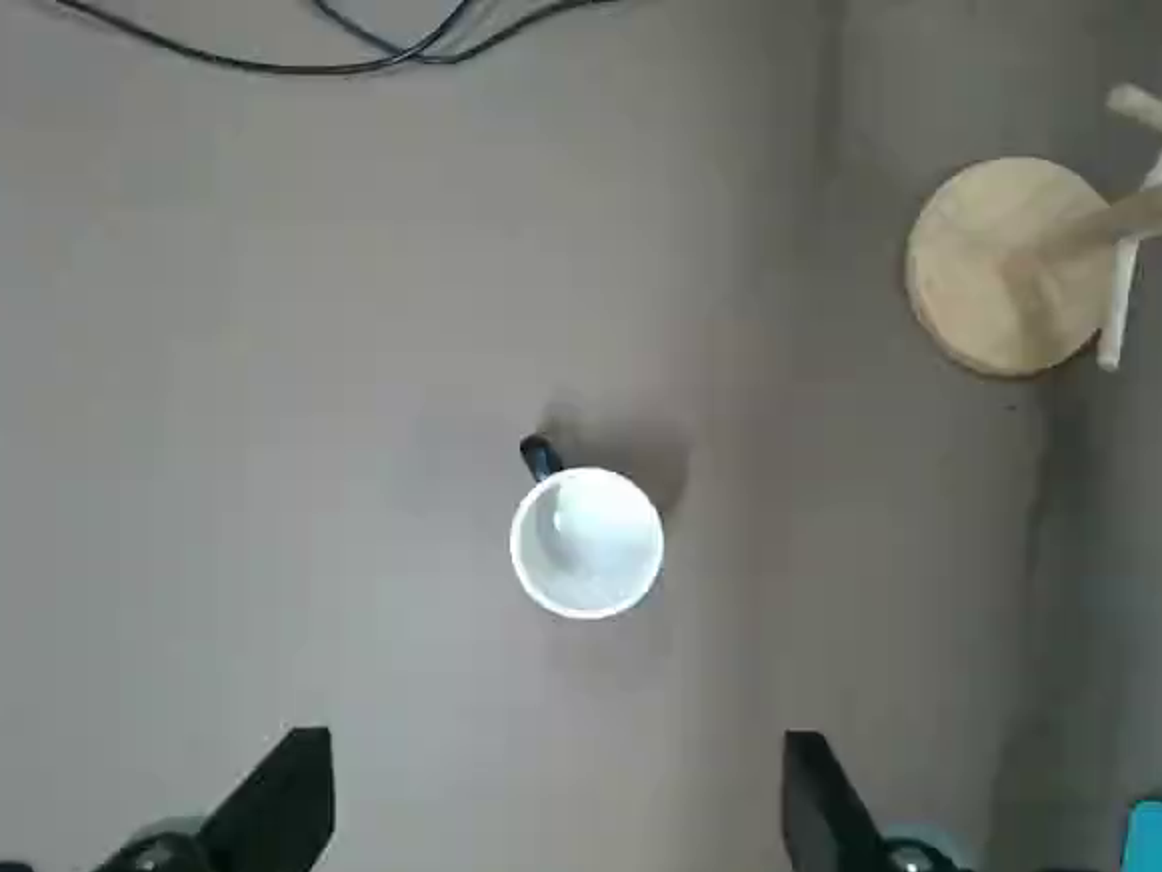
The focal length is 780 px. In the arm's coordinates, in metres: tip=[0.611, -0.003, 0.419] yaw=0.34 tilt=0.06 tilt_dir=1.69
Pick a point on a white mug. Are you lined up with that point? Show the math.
White mug: pixel (563, 555)
Going straight down, the gripper lands at: (593, 526)
Offset right in the picture ≈ -0.023 m
Offset up in the picture ≈ -0.022 m
Picture right, in the arm's axes = (cos(yaw), sin(yaw)) = (cos(0.34), sin(0.34)) = (0.943, 0.333)
Picture up, in the arm's axes = (-sin(yaw), cos(yaw)) = (-0.333, 0.943)
Move = offset right × picture right + offset up × picture up = -0.023 × (0.943, 0.333) + (-0.022) × (-0.333, 0.943) = (-0.014, -0.028) m
Goal = tip + move = (0.611, -0.003) + (-0.014, -0.028) = (0.597, -0.031) m
Length of the move = √((-0.014)² + (-0.028)²) = 0.031 m
Lined up (within 0.02 m)? 0.031 ≥ 0.02, so no
